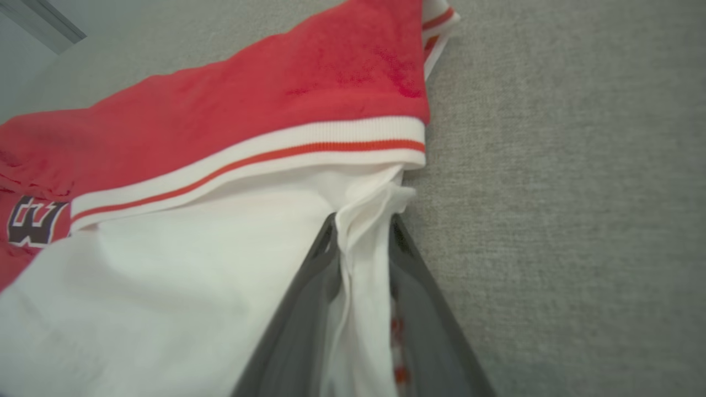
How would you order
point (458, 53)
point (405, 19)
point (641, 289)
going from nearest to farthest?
point (641, 289) < point (405, 19) < point (458, 53)

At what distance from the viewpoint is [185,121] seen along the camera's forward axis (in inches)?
5.09

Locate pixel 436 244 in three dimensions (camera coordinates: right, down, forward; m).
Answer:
(0.028, 0.016, 0.091)

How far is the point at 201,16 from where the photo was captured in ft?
0.741

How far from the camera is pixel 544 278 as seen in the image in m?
0.078

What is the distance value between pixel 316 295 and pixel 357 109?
6.4 cm

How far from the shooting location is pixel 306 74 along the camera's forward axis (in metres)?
0.107

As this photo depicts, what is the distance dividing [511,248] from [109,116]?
21.4 cm

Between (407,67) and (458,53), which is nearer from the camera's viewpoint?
(407,67)

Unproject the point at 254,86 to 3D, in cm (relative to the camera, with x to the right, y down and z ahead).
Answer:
(-4.3, -4.8, 11.8)

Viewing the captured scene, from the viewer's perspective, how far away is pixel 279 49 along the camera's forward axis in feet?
0.388

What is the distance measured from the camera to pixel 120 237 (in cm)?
11.4

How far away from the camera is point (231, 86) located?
125 millimetres

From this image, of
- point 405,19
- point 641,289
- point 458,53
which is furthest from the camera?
point 458,53

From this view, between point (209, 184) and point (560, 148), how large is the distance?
130 millimetres

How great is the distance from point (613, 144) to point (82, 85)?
1.295 feet

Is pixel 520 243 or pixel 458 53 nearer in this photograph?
pixel 520 243

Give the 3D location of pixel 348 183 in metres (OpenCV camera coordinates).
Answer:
(-0.001, -0.005, 0.097)

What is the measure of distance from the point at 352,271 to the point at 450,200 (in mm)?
42

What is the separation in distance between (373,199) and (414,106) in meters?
0.035

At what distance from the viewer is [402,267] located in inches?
2.95

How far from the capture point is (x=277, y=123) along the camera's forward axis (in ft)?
0.346

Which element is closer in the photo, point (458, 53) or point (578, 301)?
point (578, 301)
